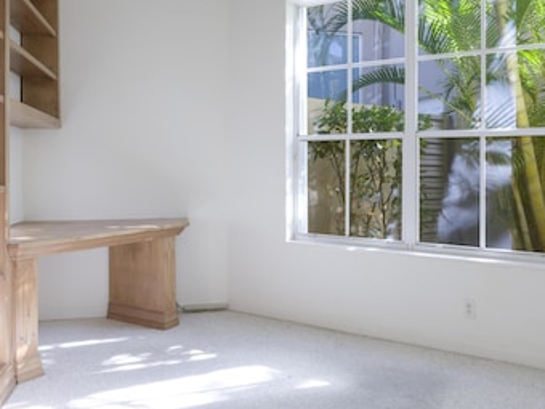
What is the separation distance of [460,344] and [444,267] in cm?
46

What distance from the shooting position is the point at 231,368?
3.17 m

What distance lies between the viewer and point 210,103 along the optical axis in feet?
13.9

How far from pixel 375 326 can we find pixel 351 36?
2.00 meters

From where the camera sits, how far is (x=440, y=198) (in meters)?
3.52

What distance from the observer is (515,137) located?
10.5ft

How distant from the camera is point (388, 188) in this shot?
12.3 feet

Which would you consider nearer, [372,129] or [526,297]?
[526,297]

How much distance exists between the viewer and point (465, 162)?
134 inches

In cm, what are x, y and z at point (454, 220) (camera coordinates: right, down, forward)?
(116, 10, 348)

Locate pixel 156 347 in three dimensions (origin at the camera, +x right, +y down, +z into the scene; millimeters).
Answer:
(-728, 888, 3527)

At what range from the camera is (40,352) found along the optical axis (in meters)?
3.48

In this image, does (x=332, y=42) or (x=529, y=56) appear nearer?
(x=529, y=56)

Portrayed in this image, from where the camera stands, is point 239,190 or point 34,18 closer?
point 34,18

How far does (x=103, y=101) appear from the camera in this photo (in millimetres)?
4125

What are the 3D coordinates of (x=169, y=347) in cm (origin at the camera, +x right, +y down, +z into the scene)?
(-65, 89, 352)

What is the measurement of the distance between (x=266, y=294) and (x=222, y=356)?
880mm

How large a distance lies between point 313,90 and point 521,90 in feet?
4.78

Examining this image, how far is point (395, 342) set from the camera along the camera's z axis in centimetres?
356

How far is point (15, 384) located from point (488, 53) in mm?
3253

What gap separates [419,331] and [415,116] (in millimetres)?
1374
